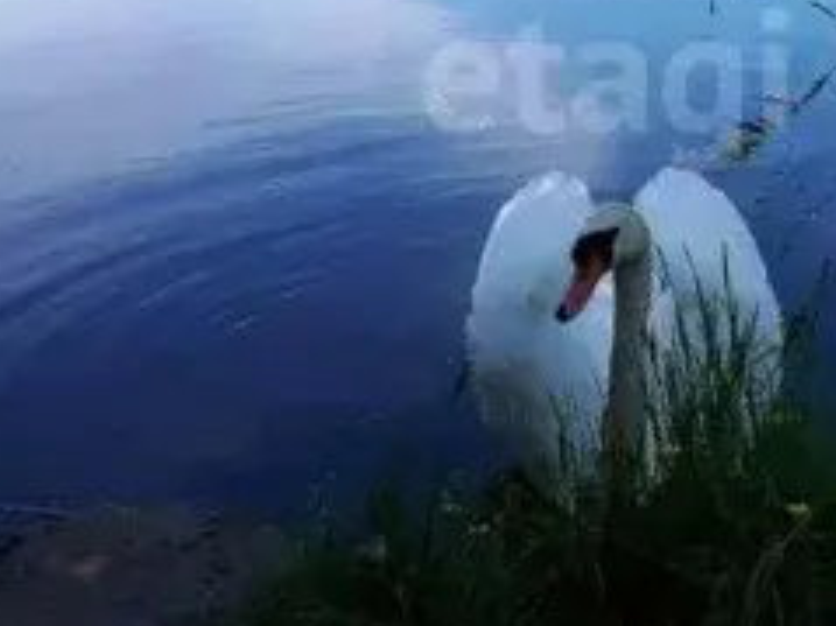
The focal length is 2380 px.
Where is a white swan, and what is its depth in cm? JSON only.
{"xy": [613, 313], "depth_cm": 466.4}
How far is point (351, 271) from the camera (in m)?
3.792
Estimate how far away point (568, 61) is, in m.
2.821
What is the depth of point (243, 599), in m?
3.680
